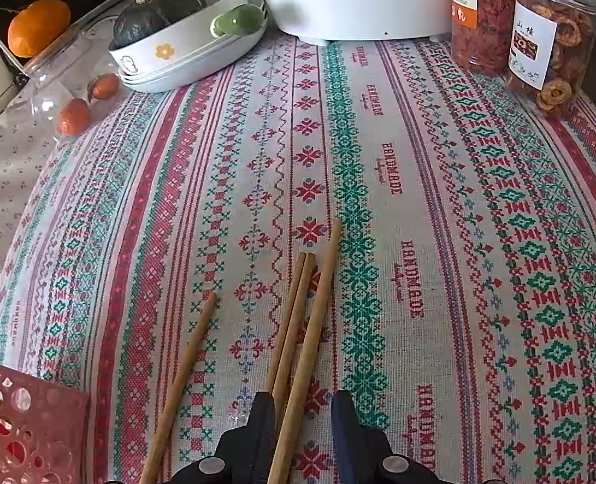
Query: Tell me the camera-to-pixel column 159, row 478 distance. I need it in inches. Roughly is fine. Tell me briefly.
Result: It's roughly 5 inches from the lens.
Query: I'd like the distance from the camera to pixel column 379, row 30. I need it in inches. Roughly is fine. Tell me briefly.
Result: The depth is 10 inches.
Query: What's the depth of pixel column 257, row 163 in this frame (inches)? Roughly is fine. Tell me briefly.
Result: About 9 inches.
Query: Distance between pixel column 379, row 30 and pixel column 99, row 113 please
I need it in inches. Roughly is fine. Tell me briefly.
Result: Somewhere around 13 inches.
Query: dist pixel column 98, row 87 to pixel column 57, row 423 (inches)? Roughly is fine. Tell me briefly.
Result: It comes to 16 inches.
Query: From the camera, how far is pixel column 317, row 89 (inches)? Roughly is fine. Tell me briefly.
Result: Close to 10 inches.
